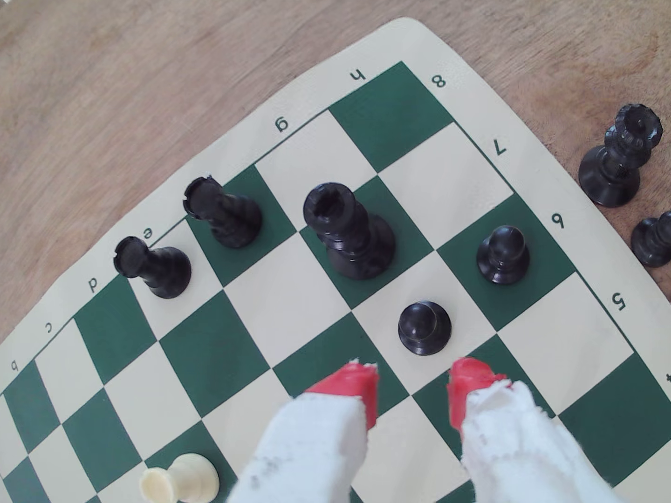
Out of the point at <346, 28> and the point at <640, 343>, which one is the farther away? Answer: Of the pair the point at <346, 28> and the point at <640, 343>, the one farther out is the point at <346, 28>.
Distance from the point at <346, 28> to the point at <637, 394>? Give it in inches. Answer: In the real scene, the point at <637, 394> and the point at <346, 28> are separated by 7.8 in, point to point.
How far away from the viewer does the point at <98, 205> sit? Give it in inches. Answer: The distance between the lens and the point at <98, 205> is 10.0 in.
Distance from the point at <244, 446> to the point at <422, 409>? Give it in inches. Answer: A string stretched from the point at <422, 409> to the point at <244, 446> would measure 2.8 in.
Report the point-to-point distance between the point at <98, 205> and the point at <640, 343>. Give it in inches. Answer: The direct distance between the point at <98, 205> and the point at <640, 343> works out to 9.6 in.
how far away is the point at <115, 320> from the camera in this shot
Give it in inches. Answer: The distance from the camera to the point at <115, 320> is 9.3 in.
